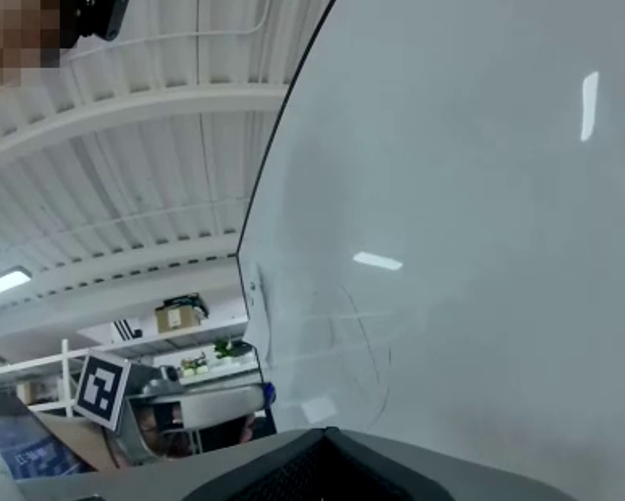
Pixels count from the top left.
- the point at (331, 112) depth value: 41 cm
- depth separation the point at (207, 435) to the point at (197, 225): 257 cm
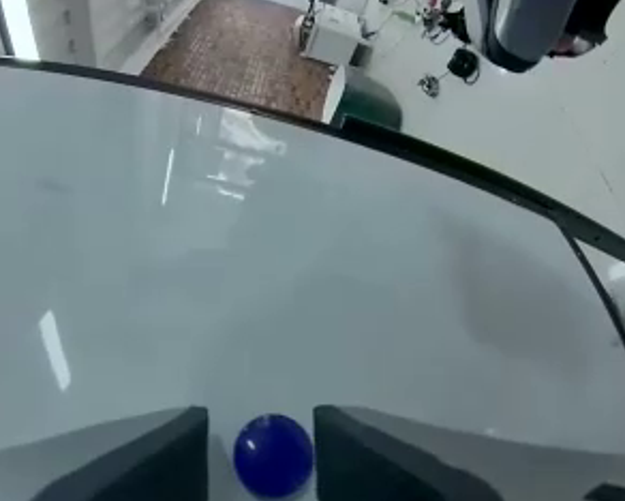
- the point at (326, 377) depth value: 14 cm
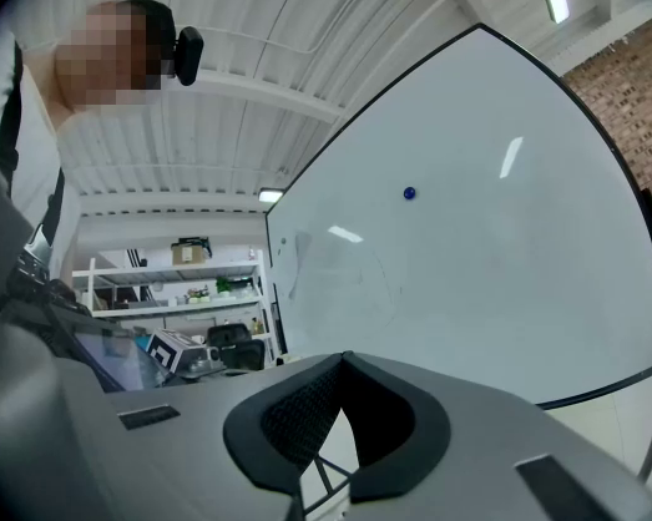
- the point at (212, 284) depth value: 226 cm
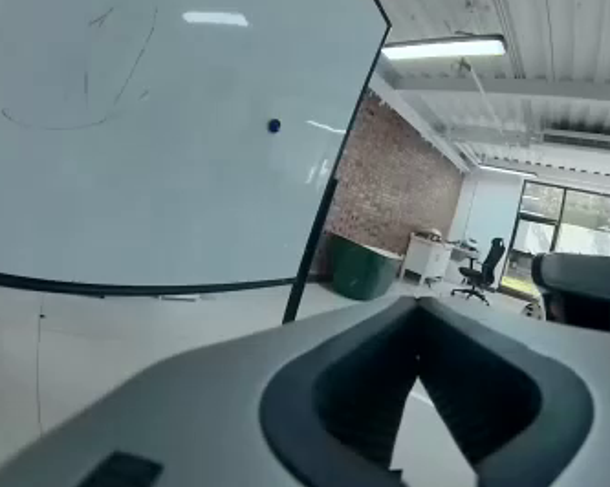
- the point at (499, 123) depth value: 356 cm
